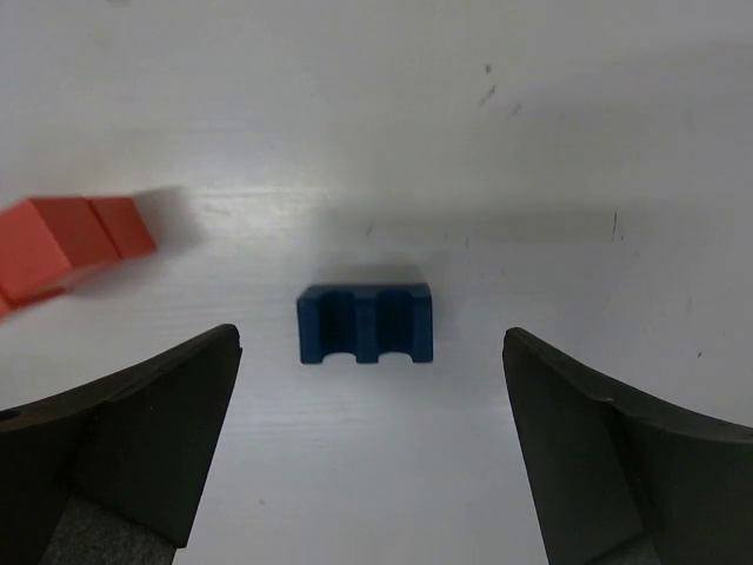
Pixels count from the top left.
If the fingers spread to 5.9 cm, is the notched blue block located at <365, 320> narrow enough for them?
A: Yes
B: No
A
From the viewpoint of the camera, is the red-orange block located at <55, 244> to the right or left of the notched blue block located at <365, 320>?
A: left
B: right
A
